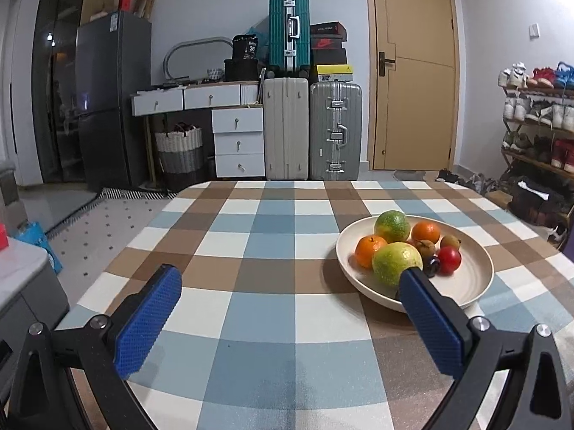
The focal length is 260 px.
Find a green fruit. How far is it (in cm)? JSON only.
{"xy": [392, 226], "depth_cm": 34.4}
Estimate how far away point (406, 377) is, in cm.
16.9
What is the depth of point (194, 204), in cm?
53.8
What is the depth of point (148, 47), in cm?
193.3
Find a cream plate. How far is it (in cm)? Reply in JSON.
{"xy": [472, 277], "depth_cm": 27.4}
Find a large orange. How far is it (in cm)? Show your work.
Position in the image: (368, 245)
Edges: (358, 264), (377, 235)
Apparent size = sqrt((377 - 358)**2 + (264 - 235)**2) = 35 px
Physical size ~ 4.4 cm
Distance = focal length * physical size / apparent size = 260 * 4.4 / 35 = 32.7 cm
